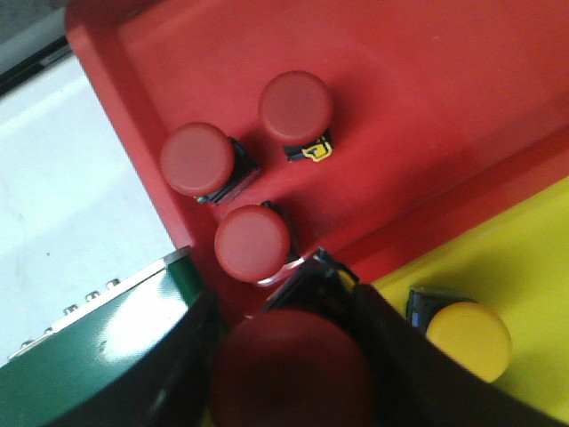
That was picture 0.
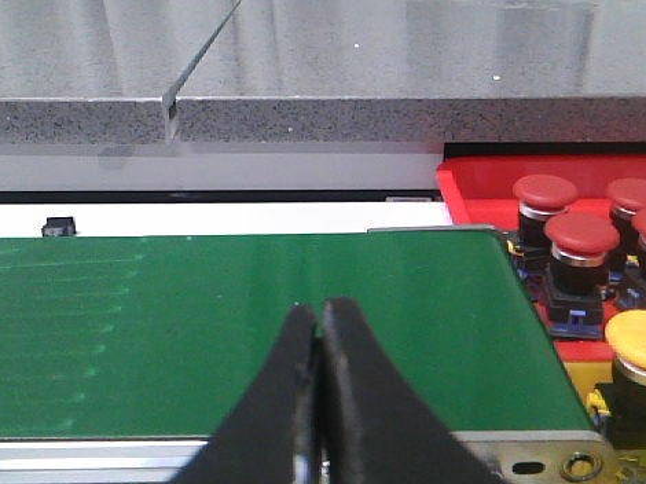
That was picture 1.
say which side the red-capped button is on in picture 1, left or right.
right
